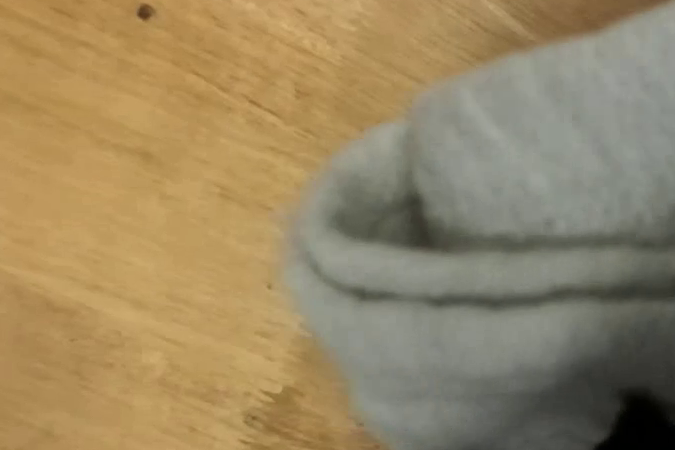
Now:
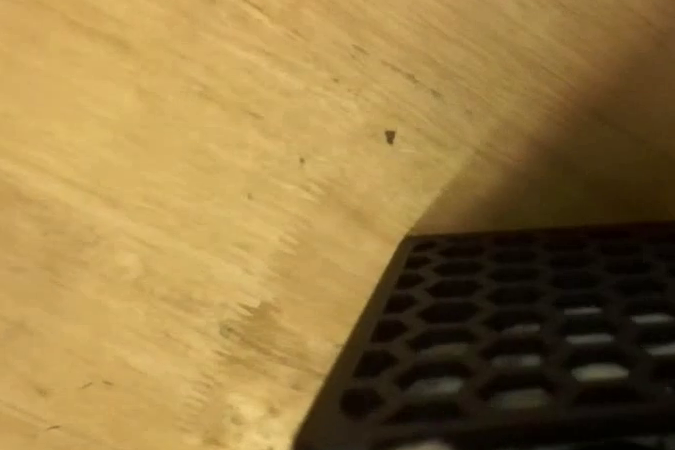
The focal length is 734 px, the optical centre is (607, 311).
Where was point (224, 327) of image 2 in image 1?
[248, 416]
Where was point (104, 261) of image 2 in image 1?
[130, 361]
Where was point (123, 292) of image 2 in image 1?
[149, 390]
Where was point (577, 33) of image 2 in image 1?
hidden
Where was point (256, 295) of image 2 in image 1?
[278, 381]
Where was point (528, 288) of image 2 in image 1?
moved
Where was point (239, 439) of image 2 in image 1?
out of view
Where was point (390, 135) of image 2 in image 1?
hidden
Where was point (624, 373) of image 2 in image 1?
moved
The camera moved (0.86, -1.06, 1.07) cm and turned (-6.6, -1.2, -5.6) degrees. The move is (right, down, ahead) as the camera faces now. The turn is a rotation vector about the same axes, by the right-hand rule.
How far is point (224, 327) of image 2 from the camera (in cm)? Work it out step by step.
In image 1: (248, 416)
Lens distortion: small
Corrected for the turn = (248, 416) rotated by (6.6, 1.2, 5.6) degrees = (265, 296)
Parallax in x = 265 − 224 = 41 px
Pixels from centre = 265 − 607 = -342 px
Depth = (focal length × move right − pixels from centre × move ahead) / parallax = (734 × 0.86 − (-342) × 1.07) / 41 = (631.24 − (-365.94)) / 41 = 997.18 / 41 = 24.3 cm
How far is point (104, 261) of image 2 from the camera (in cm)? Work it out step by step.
In image 1: (130, 361)
Lens distortion: small
Corrected for the turn = (130, 361) rotated by (6.6, 1.2, 5.6) degrees = (152, 231)
Parallax in x = 152 − 104 = 48 px
Pixels from centre = 152 − 607 = -455 px
Depth = (focal length × move right − pixels from centre × move ahead) / parallax = (734 × 0.86 − (-455) × 1.07) / 48 = (631.24 − (-486.85)) / 48 = 1118.09 / 48 = 23.3 cm
